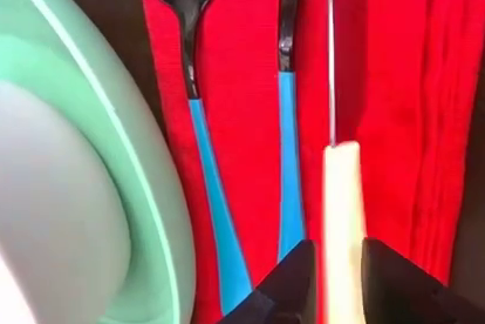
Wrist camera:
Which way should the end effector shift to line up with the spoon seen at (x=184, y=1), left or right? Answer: Left
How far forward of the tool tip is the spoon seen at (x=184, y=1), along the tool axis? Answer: 50 mm
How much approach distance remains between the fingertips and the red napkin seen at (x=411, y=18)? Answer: 14 mm
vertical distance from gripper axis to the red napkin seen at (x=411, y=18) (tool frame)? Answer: Up 63 mm
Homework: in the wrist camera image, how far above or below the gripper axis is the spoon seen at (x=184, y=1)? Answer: Up 70 mm
